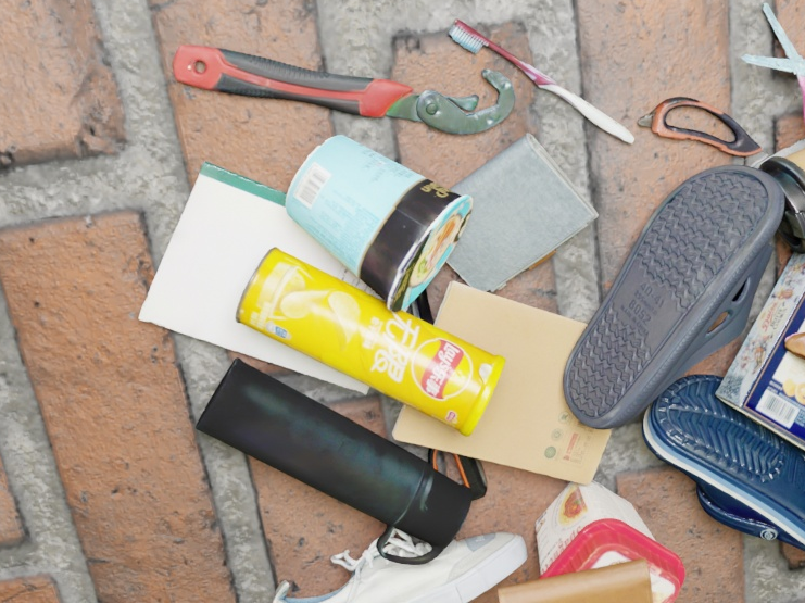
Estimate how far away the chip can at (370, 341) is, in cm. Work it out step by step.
Opposite edges: (249, 280), (491, 399)
Real size across the view: about 22.0 cm
Size in pixels = sqrt((491 - 249)^2 + (399 - 280)^2) = 270 px
Focal length: about 1000 px
Depth = focal length * real size / size in pixels = 1000 * 22.0 / 270 = 81.5 cm
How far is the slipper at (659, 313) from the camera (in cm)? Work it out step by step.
Opposite edges: (759, 168), (605, 428)
Real size across the view: about 26.2 cm
Size in pixels = sqrt((759 - 605)^2 + (428 - 168)^2) = 302 px
Depth = focal length * real size / size in pixels = 1000 * 26.2 / 302 = 86.8 cm
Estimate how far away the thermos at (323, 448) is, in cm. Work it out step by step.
Opposite edges: (225, 373), (460, 528)
Real size across the view: about 24.6 cm
Size in pixels = sqrt((460 - 225)^2 + (528 - 373)^2) = 282 px
Depth = focal length * real size / size in pixels = 1000 * 24.6 / 282 = 87.2 cm
